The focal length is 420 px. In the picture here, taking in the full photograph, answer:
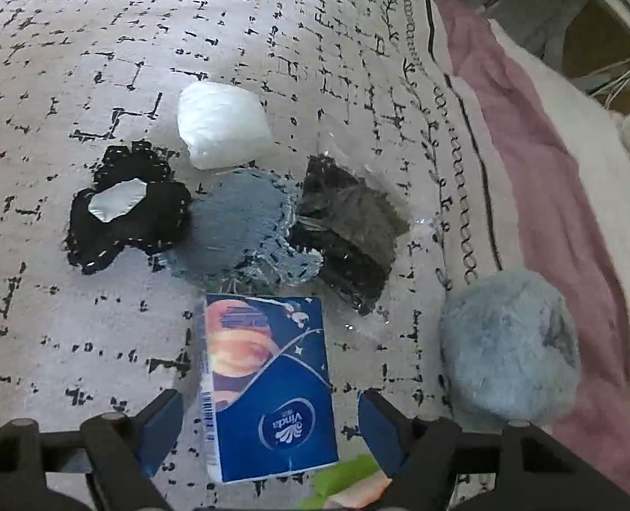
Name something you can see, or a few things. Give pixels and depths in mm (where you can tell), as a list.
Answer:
- pink sheet (555, 178): 332 mm
- fluffy blue ring (508, 353)
- blue Vinda tissue pack (269, 390): 141 mm
- black scrunchie (129, 206): 156 mm
- blue-grey denim round (235, 220): 169 mm
- white soft pack (221, 125): 190 mm

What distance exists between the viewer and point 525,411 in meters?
0.172

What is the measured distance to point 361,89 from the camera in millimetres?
296

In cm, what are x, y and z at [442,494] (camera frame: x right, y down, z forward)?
(2.5, 4.4, 6.6)

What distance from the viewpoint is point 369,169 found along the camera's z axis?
0.255 m

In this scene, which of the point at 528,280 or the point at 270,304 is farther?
the point at 528,280

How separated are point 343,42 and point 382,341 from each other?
0.262m

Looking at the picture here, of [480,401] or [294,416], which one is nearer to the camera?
[294,416]

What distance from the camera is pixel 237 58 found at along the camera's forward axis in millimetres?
257

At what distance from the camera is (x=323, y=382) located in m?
0.151

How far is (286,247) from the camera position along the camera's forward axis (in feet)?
0.562

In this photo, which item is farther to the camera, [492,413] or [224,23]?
[224,23]

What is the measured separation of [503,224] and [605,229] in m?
0.227

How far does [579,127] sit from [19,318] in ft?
2.230

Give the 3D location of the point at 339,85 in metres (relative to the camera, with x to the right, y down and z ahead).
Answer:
(0.020, -0.125, 0.286)

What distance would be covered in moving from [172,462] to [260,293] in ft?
0.254

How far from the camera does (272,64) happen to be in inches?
10.49

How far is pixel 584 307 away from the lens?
0.869 ft
